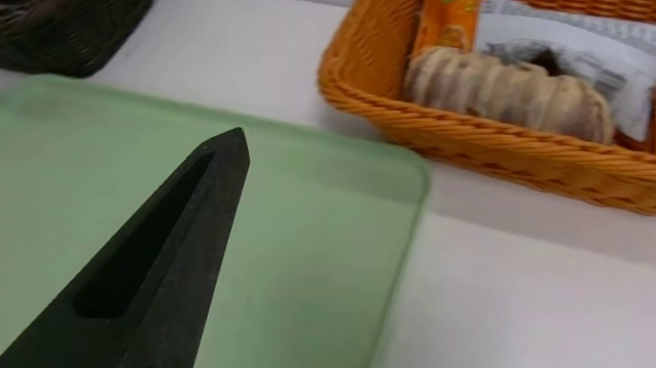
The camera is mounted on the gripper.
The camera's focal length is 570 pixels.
Tell me if the spot at (465, 214) is nearer to the camera than 0.7 m. (yes/no)
Yes.
Report the point-to-point distance between the spot at (624, 117) and the spot at (465, 214). Roughly is fine.
Around 0.14 m.
Depth estimate for the spot at (562, 221), please. Roughly is fine.
0.39 m.
Which of the spot at (624, 117) and the spot at (156, 366) is the camera farther from?
The spot at (624, 117) is further.
Which one is more distant from the lens: the spot at (44, 109) or the spot at (633, 307)?
The spot at (44, 109).
How far into the scene is the spot at (507, 310), counting from the camera? Roughly is fine.
About 0.36 m from the camera.
The spot at (507, 310) is how far from the spot at (44, 109)? Roughly is fine.
approx 0.42 m
what is distance between the spot at (156, 366) and the spot at (633, 307)
Roughly is fine.
Roughly 0.35 m.
